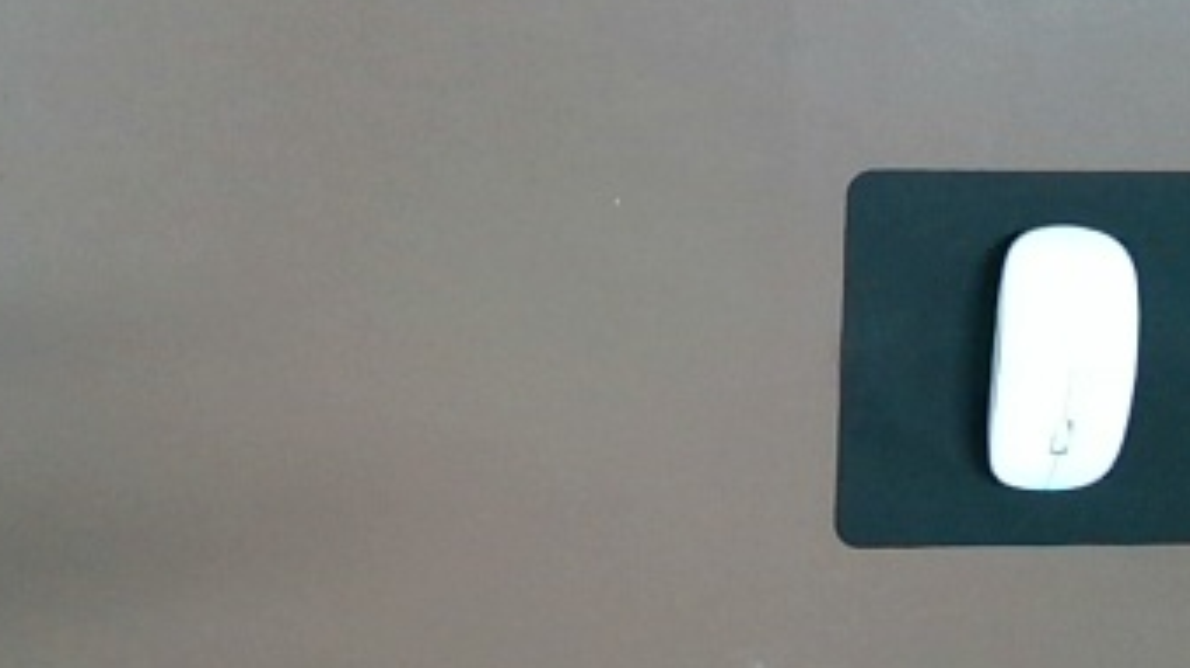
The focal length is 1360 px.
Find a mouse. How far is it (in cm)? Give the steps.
Location: (1062, 358)
Edge pixels: (1054, 492), (1075, 224)
Size in pixels = √((1075 − 1054)² + (492 − 224)²) = 269 px
True size ≈ 11.5 cm
Depth = focal length × true size ÷ size in pixels = 1360 × 11.5 ÷ 269 = 58.1 cm
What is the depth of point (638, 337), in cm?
56.9
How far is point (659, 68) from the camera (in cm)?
55.4
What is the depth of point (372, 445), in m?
0.571
